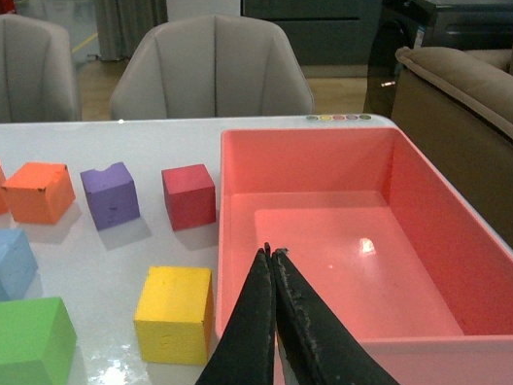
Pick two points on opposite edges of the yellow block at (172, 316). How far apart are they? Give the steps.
True span ~ 8.5 cm
Opposite edges: (171, 363), (175, 267)
Apparent span = sqrt((175 - 171)**2 + (363 - 267)**2) = 96 px
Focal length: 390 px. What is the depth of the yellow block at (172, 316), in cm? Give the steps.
Distance = focal length * true span / apparent span = 390 * 8.5 / 96 = 34.5 cm
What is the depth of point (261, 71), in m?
0.960
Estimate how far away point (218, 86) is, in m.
0.992
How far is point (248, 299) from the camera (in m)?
0.078
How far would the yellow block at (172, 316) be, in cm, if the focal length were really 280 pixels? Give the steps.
Distance = focal length * true span / apparent span = 280 * 8.5 / 96 = 24.8 cm
